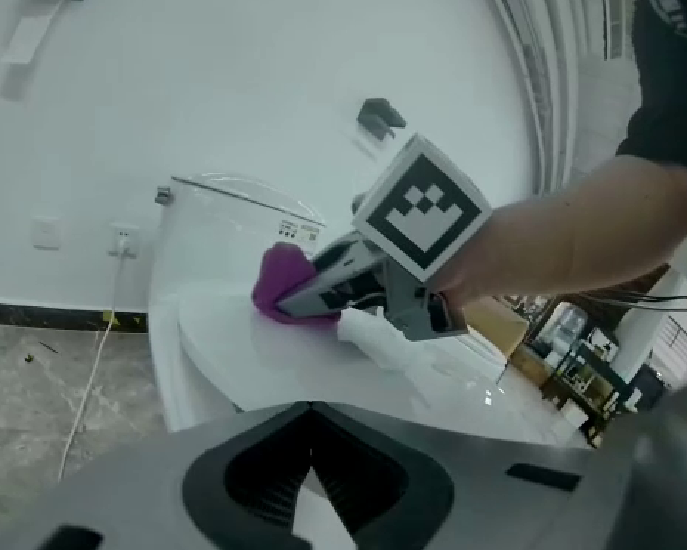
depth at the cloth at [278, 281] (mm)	213
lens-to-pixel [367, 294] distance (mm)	187
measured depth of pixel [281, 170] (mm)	719
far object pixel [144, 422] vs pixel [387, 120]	pixel [387, 120]
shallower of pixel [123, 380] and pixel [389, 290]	pixel [389, 290]
